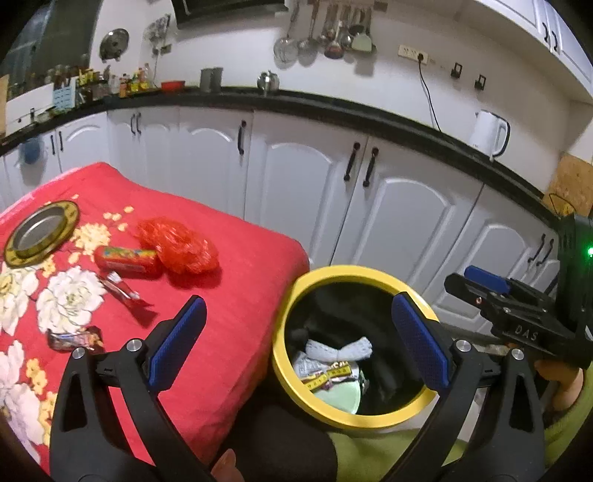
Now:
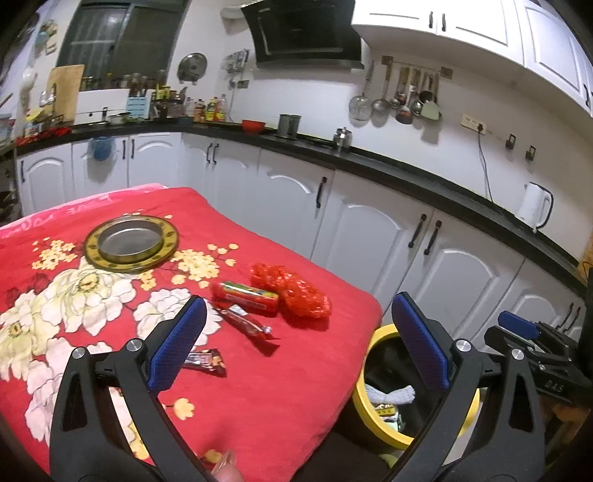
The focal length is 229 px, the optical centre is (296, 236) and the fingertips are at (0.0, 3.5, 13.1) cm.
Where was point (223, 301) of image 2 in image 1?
[106, 271]
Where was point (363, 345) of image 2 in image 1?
[268, 299]
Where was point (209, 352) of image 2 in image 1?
[87, 330]
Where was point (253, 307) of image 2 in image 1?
[134, 271]
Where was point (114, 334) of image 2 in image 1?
[23, 330]
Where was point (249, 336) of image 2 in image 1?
[127, 306]
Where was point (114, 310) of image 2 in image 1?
[22, 305]
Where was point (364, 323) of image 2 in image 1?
[273, 271]
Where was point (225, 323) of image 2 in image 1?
[108, 296]
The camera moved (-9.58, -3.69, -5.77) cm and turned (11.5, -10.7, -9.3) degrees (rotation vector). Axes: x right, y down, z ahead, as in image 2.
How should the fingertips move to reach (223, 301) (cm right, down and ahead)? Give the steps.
Match in image 1: (106, 271)
Lens distortion: too large to triangulate
Depth ≈ 28.8 cm
Right of the camera ≈ -9.8 cm
Down from the camera ≈ 8.8 cm
Offset = (right, down, depth) - fingertips = (-9.8, 8.8, 28.8) - (0.0, 3.5, 13.1) = (-9.8, 5.3, 15.7) cm
Between the fingers? no
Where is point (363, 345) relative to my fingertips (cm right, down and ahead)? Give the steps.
Match in image 1: (268, 299)
Lens distortion: too large to triangulate
Depth ≈ 28.9 cm
Right of the camera ≈ 9.5 cm
Down from the camera ≈ 15.4 cm
Offset = (right, down, depth) - fingertips = (9.5, 15.4, 28.9) - (0.0, 3.5, 13.1) = (9.5, 11.9, 15.8) cm
Between the fingers? no
